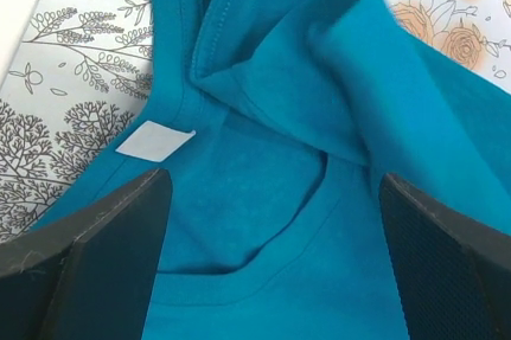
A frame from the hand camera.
Q: I need the white label at the teal-blue t-shirt located at 306,97. Do I move it left or right in the picture?
A: right
Q: Quick check: if the gripper pushes 5 in straight ahead, do the fingertips stop short of the teal-blue t-shirt located at 306,97? (Y/N)
A: N
